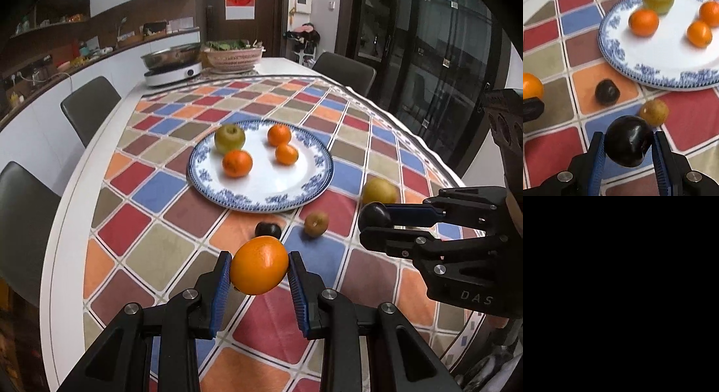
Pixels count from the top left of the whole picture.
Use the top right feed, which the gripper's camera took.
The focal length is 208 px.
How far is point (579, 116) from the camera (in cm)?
21.9
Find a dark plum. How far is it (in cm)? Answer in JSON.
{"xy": [628, 145], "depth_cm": 10.8}
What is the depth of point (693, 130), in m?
0.19
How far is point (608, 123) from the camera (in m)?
0.21
